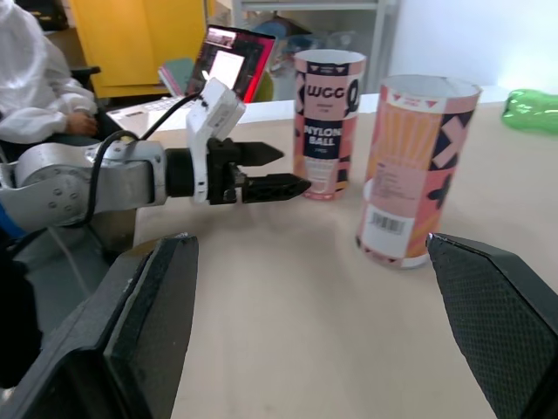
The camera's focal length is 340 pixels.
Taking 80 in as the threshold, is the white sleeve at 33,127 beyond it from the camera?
No
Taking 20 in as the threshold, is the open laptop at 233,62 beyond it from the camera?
Yes
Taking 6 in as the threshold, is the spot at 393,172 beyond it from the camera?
Yes
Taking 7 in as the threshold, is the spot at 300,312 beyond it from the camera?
Yes
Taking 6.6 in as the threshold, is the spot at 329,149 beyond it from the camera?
Yes
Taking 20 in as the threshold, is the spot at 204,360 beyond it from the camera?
No
